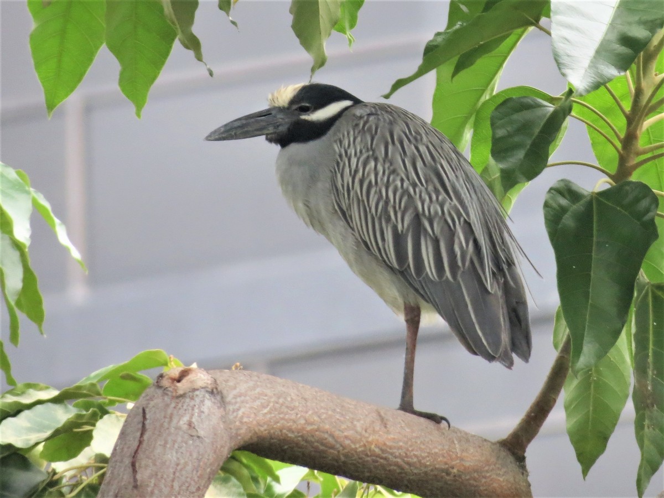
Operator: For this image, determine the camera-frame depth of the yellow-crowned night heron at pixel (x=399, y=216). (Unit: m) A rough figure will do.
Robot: 1.13m
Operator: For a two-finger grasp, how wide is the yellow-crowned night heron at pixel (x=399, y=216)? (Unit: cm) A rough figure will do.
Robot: 15cm
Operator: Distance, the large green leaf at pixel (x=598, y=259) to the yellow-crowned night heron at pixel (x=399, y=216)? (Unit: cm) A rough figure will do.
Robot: 27cm
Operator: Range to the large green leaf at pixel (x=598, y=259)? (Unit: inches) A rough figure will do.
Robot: 35in
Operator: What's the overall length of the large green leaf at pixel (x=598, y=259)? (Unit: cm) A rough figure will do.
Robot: 13cm
